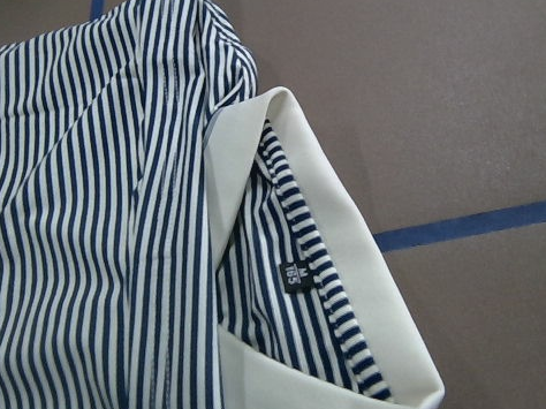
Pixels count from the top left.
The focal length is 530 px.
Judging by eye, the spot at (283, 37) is 13in from the camera.
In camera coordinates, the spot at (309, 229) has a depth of 10in.
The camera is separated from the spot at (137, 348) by 9in.
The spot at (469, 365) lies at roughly 8in from the camera.
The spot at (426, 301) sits 9in from the camera.
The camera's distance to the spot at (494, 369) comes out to 8in.
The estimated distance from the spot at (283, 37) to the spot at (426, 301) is 7in.
